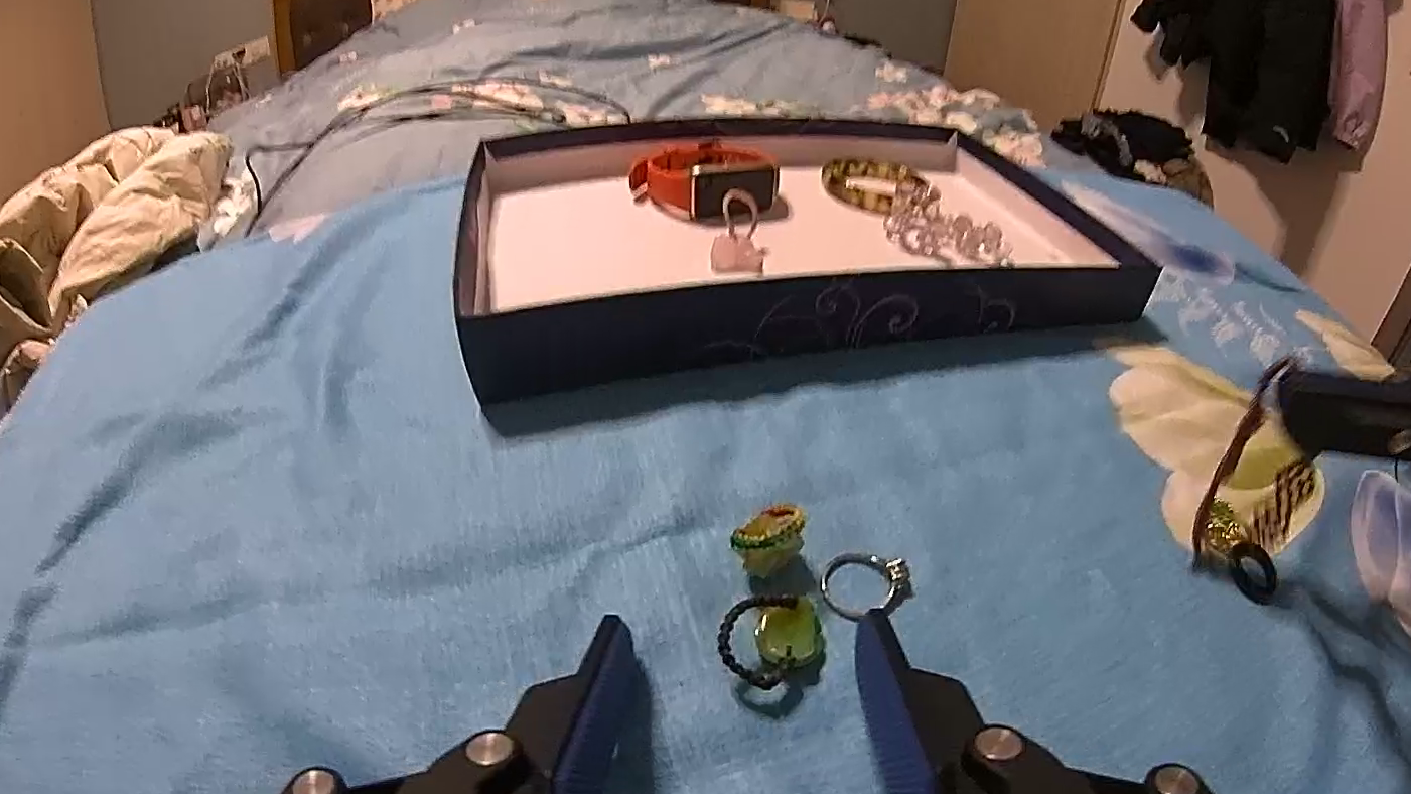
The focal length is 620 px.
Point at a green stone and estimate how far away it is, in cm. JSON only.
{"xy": [789, 638], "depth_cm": 12.9}
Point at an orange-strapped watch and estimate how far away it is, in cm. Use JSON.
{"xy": [688, 178], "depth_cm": 25.7}
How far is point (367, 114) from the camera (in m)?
0.508
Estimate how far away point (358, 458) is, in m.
0.158
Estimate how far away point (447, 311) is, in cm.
21.2
